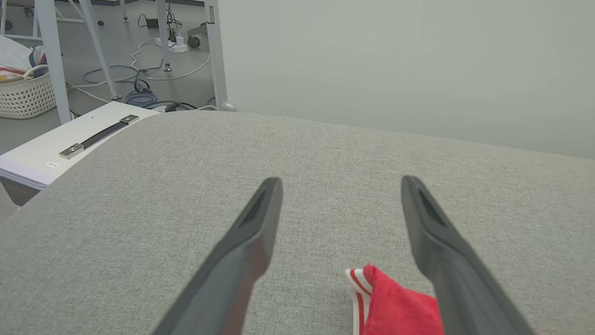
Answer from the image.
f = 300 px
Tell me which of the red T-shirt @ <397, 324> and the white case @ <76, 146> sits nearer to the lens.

the red T-shirt

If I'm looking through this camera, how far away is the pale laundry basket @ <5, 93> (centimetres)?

106.3 cm

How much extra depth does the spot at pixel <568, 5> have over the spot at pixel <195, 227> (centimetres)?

17.6 cm

